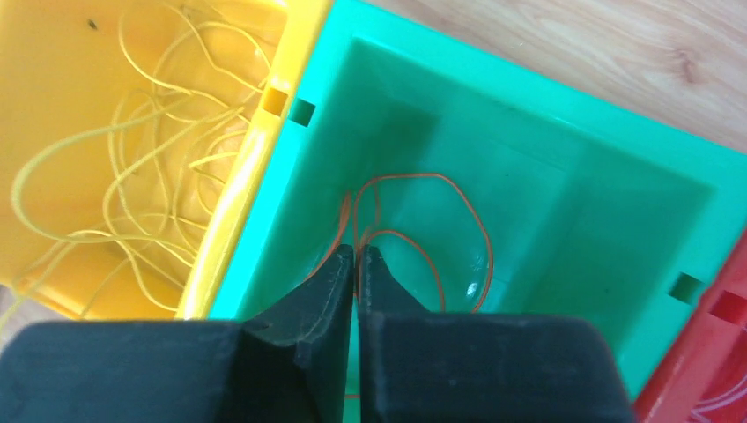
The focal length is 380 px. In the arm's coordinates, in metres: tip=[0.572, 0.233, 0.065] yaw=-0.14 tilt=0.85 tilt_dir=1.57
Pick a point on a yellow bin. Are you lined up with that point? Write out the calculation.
Yellow bin: at (69, 75)
Going straight down, the gripper lands at: (370, 243)
Offset right in the picture ≈ -0.118 m
Offset up in the picture ≈ 0.075 m
Picture right, in the arm's axes = (cos(yaw), sin(yaw)) = (cos(-0.14), sin(-0.14)) = (0.990, -0.140)
Picture up, in the arm's axes = (-sin(yaw), cos(yaw)) = (0.140, 0.990)
Move = offset right · picture right + offset up · picture up = -0.118 · (0.990, -0.140) + 0.075 · (0.140, 0.990) = (-0.106, 0.091) m
Target = tip + move = (0.572, 0.233) + (-0.106, 0.091) = (0.466, 0.324) m
Length of the move = √((-0.106)² + 0.091²) = 0.140 m
Lined up (within 0.02 m)? 0.140 ≥ 0.02, so no
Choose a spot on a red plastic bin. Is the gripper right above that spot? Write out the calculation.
Red plastic bin: at (696, 387)
Going straight down, the gripper lands at: (370, 243)
Offset right in the picture ≈ 0.097 m
Offset up in the picture ≈ -0.026 m
Picture right, in the arm's axes = (cos(yaw), sin(yaw)) = (cos(-0.14), sin(-0.14)) = (0.990, -0.140)
Picture up, in the arm's axes = (-sin(yaw), cos(yaw)) = (0.140, 0.990)
Move = offset right · picture right + offset up · picture up = 0.097 · (0.990, -0.140) + (-0.026) · (0.140, 0.990) = (0.092, -0.039) m
Target = tip + move = (0.572, 0.233) + (0.092, -0.039) = (0.664, 0.194) m
Length of the move = √(0.092² + (-0.039)²) = 0.100 m
Lined up (within 0.02 m)? 0.100 ≥ 0.02, so no
